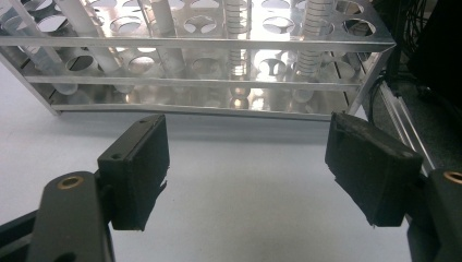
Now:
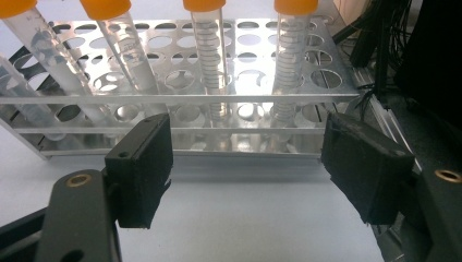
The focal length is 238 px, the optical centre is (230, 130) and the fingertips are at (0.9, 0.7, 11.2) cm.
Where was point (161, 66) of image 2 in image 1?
[181, 10]
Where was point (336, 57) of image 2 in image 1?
[367, 7]
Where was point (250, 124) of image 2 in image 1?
[270, 79]
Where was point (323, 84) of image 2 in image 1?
[354, 34]
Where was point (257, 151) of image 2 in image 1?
[275, 108]
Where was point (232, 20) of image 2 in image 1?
out of view
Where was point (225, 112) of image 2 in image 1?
[244, 65]
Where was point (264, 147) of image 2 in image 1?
[282, 106]
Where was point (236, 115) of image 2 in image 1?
[256, 68]
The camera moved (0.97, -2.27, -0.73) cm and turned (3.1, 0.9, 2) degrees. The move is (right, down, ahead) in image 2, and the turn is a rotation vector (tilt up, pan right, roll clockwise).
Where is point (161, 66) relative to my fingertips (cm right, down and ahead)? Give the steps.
In image 1: (181, 10)
Lens distortion: small
With the camera's turn undone = (181, 10) rotated by (-3.1, -0.9, -2) degrees = (175, 27)
Shift in y = 27 - 66 = -39 px
Pixels from centre = 27 - 130 = -103 px
Depth = (focal length × move down - pixels from centre × move ahead) / shift = (238 × (-2.27) - (-103) × (-0.73)) / (-39) = (-540.26 - 75.19) / (-39) = -615.45 / (-39) = 15.8 cm
Right of the camera = (x - centre x) × depth / focal length = (161 - 230) × 15.8 / 238 = -4.6 cm
Down from the camera = (y - centre y) × depth / focal length = (66 - 130) × 15.8 / 238 = -4.2 cm
From the fingertips = (right, down, depth) - fingertips = (-4.6, -4.2, 15.8) - (0.9, 0.7, 11.2) = (-5.5, -4.9, 4.6) cm
Between the fingers? no
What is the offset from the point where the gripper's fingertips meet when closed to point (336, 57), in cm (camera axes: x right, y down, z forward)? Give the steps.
In image 1: (367, 7)
Lens distortion: small
With the camera's turn undone = (367, 7) rotated by (-3.1, -0.9, -2) degrees = (355, 19)
Shift in y = 19 - 57 = -38 px
Pixels from centre = 19 - 130 = -111 px
Depth = (focal length × move down - pixels from centre × move ahead) / shift = (238 × (-2.27) - (-111) × (-0.73)) / (-38) = (-540.26 - 81.03) / (-38) = -621.29 / (-38) = 16.3 cm
Right of the camera = (x - centre x) × depth / focal length = (336 - 230) × 16.3 / 238 = 7.3 cm
Down from the camera = (y - centre y) × depth / focal length = (57 - 130) × 16.3 / 238 = -5.0 cm
From the fingertips = (right, down, depth) - fingertips = (7.3, -5.0, 16.3) - (0.9, 0.7, 11.2) = (6.4, -5.7, 5.1) cm
Between the fingers? no
